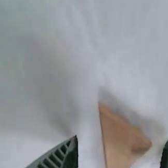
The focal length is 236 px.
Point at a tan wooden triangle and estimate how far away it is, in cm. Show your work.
Location: (119, 150)
Edge pixels: (103, 145), (149, 139)
Apparent size = √((149 - 103)² + (145 - 139)²) = 46 px
Actual size ≈ 2.6 cm
Depth = focal length · actual size / apparent size = 236 · 2.6 / 46 = 13.3 cm
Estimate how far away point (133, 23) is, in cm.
10.9
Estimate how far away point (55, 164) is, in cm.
10.6
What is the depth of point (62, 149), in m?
0.12
